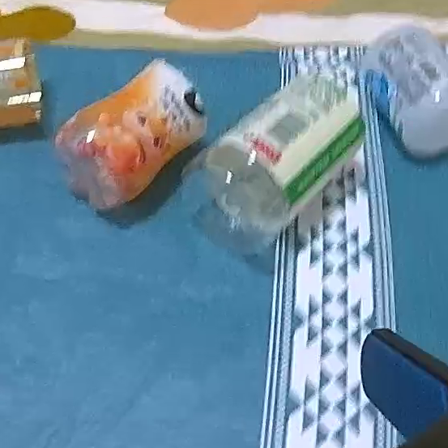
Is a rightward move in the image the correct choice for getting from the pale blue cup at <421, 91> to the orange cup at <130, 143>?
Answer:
no
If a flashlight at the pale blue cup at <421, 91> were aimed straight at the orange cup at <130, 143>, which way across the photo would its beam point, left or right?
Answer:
left
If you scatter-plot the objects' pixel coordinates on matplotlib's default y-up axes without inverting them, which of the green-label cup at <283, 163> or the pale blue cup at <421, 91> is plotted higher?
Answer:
the green-label cup
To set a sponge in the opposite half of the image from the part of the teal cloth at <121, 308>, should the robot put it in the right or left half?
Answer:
right
